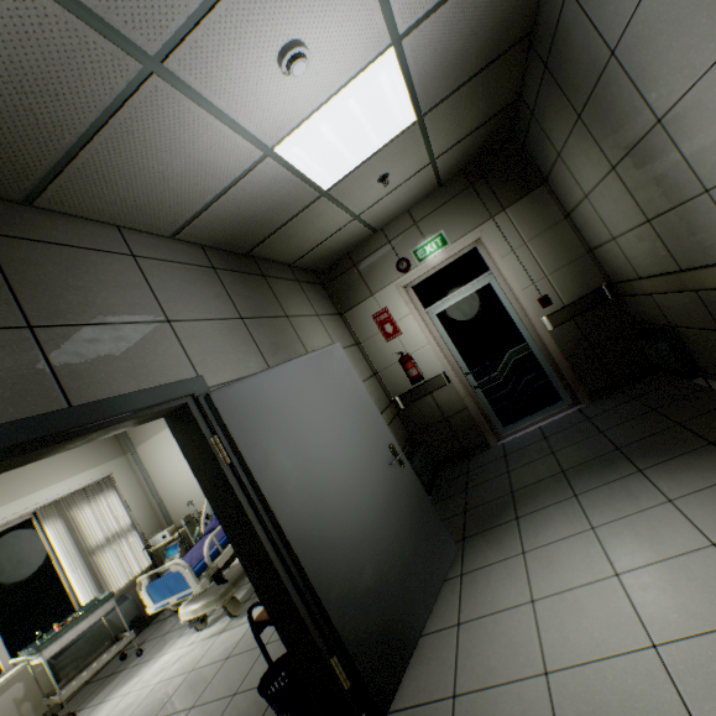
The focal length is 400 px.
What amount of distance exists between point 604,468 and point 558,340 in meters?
1.98

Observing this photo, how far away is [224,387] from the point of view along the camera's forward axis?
7.79 ft

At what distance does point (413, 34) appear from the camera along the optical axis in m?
2.30

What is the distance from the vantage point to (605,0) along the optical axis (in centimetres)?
212

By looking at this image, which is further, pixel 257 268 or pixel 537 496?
pixel 257 268

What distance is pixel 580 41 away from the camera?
8.26 ft

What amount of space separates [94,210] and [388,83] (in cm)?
203

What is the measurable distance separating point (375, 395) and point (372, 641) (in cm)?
298

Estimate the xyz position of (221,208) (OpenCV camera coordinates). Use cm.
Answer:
(-102, -112, 290)

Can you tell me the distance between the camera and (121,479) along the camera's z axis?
6.99m

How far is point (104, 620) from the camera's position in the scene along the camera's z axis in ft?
17.6

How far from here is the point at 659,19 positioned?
187cm

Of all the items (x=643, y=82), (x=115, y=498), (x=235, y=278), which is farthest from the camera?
(x=115, y=498)

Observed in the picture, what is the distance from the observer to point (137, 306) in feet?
7.53

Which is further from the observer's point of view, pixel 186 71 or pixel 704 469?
pixel 704 469

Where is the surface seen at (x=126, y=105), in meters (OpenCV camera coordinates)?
(-1.05, -1.15, 1.75)

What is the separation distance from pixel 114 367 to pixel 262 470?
38.1 inches

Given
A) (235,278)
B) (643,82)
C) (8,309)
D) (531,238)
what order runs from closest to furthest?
(8,309) < (643,82) < (235,278) < (531,238)

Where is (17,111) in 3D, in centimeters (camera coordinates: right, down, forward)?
(-136, -98, 153)

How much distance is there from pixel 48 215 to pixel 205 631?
15.8 ft

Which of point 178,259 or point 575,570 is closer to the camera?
point 575,570

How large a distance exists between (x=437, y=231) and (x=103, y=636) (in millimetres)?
7203

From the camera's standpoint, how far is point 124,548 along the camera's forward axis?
6.37 metres
